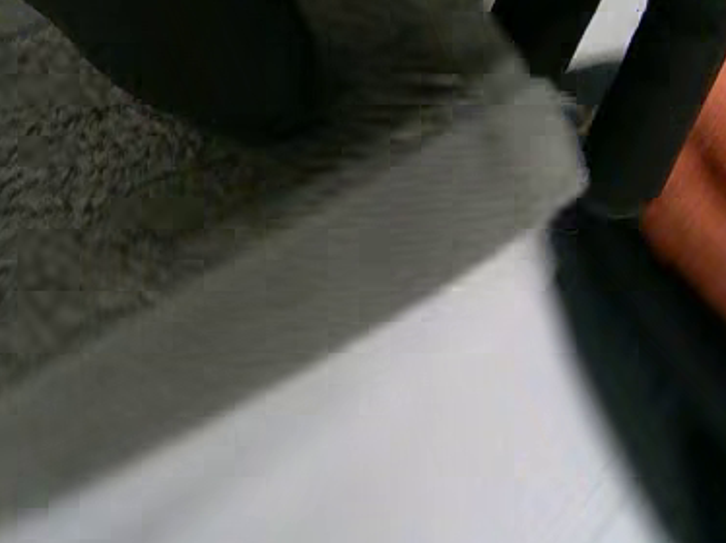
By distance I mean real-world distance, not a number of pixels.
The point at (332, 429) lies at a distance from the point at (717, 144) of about 14 cm.
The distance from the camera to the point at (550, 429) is 28 cm.
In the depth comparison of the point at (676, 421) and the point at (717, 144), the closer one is the point at (717, 144).
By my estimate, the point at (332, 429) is 22 cm from the camera.
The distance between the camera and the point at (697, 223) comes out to 23 cm.
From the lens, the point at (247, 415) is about 20 cm away.
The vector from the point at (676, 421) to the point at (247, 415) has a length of 16 cm.
